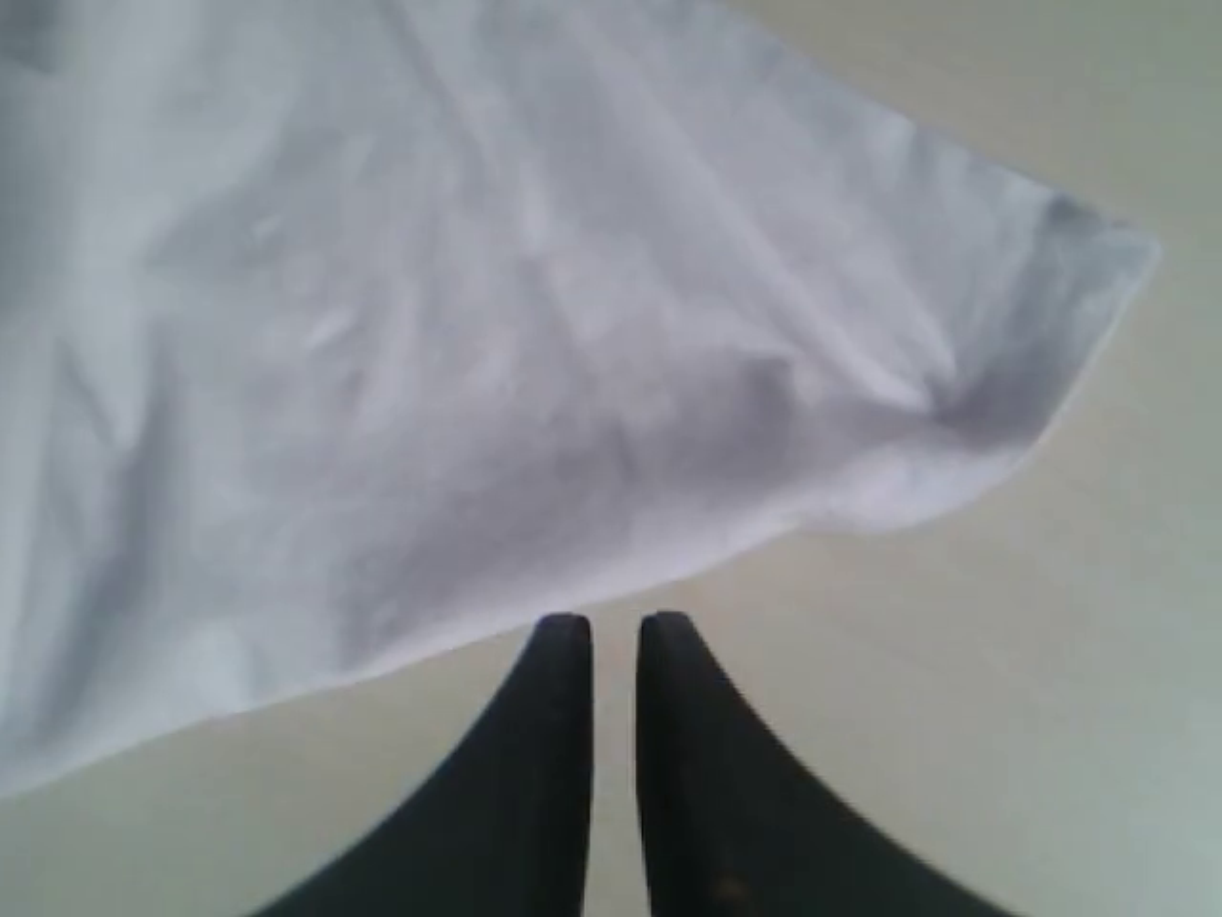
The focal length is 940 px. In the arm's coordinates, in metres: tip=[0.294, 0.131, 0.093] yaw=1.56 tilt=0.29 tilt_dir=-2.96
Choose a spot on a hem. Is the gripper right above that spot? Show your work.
Hem: pixel (575, 575)
Going straight down, the gripper lands at: (630, 527)
Gap right in the image ≈ -0.013 m
Gap up in the image ≈ -0.012 m
Image right, in the arm's axes = (cos(yaw), sin(yaw)) = (cos(1.56), sin(1.56)) = (0.011, 1.000)
Image up, in the arm's axes = (-sin(yaw), cos(yaw)) = (-1.000, 0.011)
Move = gap right × image right + gap up × image up = -0.013 × (0.011, 1.000) + (-0.012) × (-1.000, 0.011) = (0.012, -0.013) m
Target = tip + move = (0.294, 0.131) + (0.012, -0.013) = (0.306, 0.118) m
Length of the move = √(0.012² + (-0.013)²) = 0.018 m
Lined up (within 0.02 m)? 0.018 < 0.02, so yes
